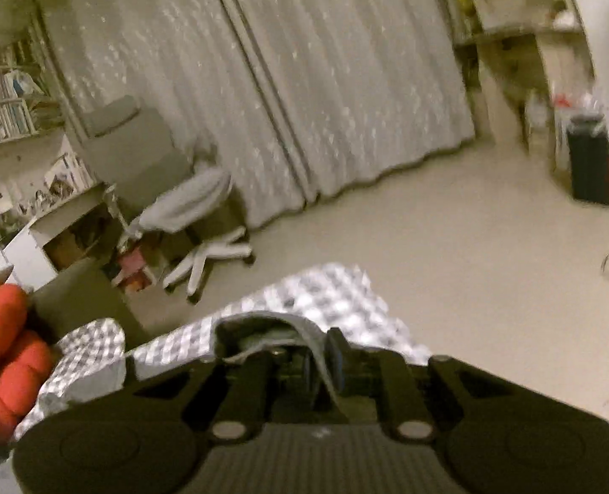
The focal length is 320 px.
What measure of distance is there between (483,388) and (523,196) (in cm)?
139.3

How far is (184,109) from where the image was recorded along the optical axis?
1.59 meters

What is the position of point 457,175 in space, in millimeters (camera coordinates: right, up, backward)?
(808, 394, -1520)

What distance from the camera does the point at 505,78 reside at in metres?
1.49

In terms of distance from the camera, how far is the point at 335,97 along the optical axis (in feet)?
5.32

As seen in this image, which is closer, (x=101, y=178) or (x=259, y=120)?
(x=101, y=178)

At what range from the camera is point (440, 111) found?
170.4cm

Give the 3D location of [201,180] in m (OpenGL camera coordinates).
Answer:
(-0.464, 0.302, -1.348)

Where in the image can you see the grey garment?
(272, 331)

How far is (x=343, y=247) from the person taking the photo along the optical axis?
4.330 ft

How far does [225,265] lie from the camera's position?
160.5 centimetres

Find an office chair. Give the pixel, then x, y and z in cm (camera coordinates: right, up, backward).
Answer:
(167, 183), at (-73.8, 34.5, -156.2)

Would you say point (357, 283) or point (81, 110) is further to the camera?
point (81, 110)

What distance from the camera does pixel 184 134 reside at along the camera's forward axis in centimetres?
163.8

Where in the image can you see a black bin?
(589,158)

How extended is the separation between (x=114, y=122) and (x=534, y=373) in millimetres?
2055

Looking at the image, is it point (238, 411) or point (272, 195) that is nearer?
point (238, 411)

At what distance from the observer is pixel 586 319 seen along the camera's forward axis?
535 mm

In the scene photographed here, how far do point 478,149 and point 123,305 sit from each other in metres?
2.04

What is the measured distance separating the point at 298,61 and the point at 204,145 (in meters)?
0.71
